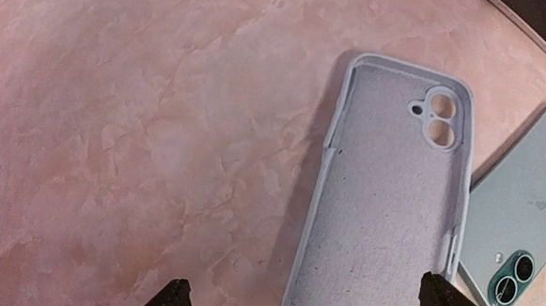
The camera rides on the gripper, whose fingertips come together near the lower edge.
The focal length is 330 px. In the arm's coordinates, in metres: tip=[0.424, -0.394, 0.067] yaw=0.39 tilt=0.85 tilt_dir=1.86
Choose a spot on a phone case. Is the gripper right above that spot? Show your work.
Phone case: pixel (387, 213)
Spot straight below the gripper: (292, 284)
Error right in the image ≈ 0.048 m
Error up in the image ≈ 0.032 m
Image right, in the arm's axes = (cos(yaw), sin(yaw)) = (cos(0.39), sin(0.39)) = (0.925, 0.380)
Image up, in the arm's axes = (-sin(yaw), cos(yaw)) = (-0.380, 0.925)
Move = error right × image right + error up × image up = 0.048 × (0.925, 0.380) + 0.032 × (-0.380, 0.925) = (0.032, 0.048) m
New position = tip + move = (0.424, -0.394) + (0.032, 0.048) = (0.456, -0.346) m
Length of the move = √(0.032² + 0.048²) = 0.058 m
Lined up (within 0.02 m)? 0.058 ≥ 0.02, so no
